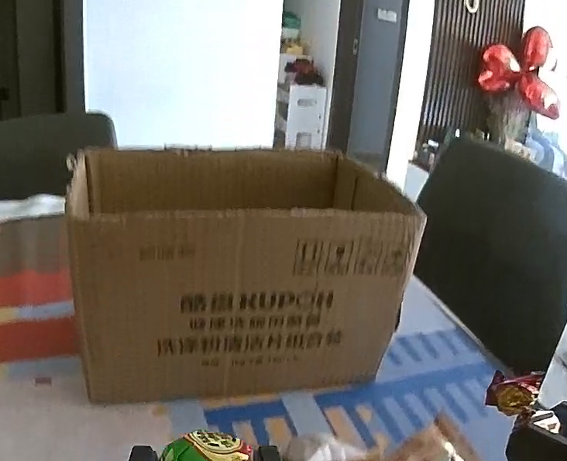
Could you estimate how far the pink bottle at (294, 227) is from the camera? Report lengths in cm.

I'd need a view that shows the pink bottle, and this one doesn't.

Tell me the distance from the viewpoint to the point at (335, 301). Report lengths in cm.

31.9 centimeters

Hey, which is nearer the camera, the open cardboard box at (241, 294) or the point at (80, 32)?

The open cardboard box at (241, 294)

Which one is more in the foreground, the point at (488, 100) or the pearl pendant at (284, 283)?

There isn't a pearl pendant in this view.

